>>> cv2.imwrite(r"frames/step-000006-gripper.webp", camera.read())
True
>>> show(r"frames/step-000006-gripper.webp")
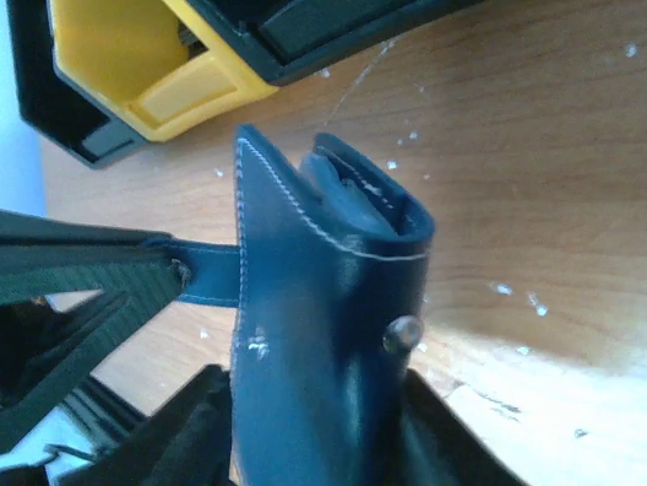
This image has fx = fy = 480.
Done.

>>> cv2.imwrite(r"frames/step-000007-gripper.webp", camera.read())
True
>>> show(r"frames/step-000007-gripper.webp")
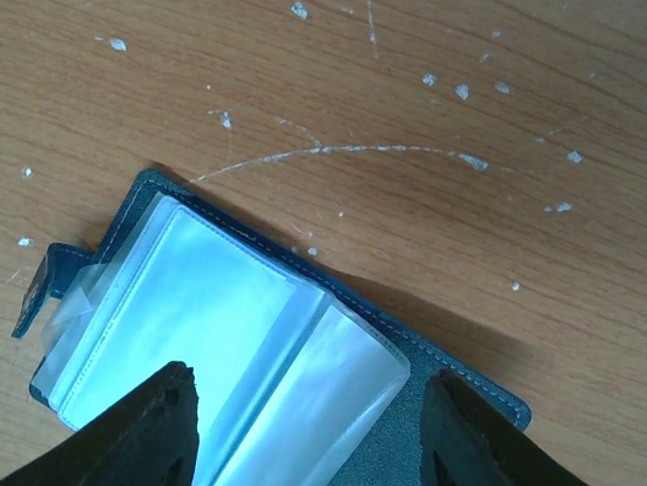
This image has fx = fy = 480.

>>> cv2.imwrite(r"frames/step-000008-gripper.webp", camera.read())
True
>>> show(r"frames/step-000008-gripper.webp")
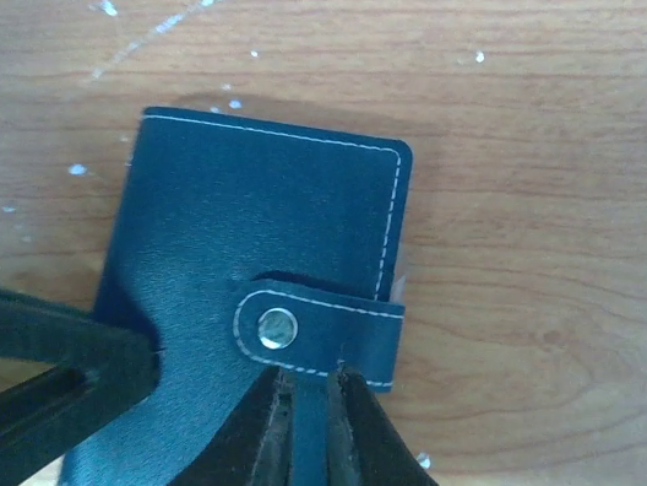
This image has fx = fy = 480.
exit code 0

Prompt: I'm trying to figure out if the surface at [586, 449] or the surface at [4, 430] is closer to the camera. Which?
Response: The surface at [4, 430]

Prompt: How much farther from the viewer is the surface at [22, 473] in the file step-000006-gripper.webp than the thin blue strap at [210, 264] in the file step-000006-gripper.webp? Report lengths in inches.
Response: 10.4 inches

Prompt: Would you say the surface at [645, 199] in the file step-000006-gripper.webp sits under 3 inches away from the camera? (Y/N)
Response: N

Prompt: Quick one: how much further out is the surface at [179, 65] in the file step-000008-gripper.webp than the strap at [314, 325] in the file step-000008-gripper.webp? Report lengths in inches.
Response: 1.3 inches

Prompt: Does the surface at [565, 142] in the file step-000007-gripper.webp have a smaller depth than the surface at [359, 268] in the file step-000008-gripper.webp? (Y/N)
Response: N

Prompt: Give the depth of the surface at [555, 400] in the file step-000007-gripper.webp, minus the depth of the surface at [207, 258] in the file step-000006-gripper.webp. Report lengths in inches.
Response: 1.3 inches

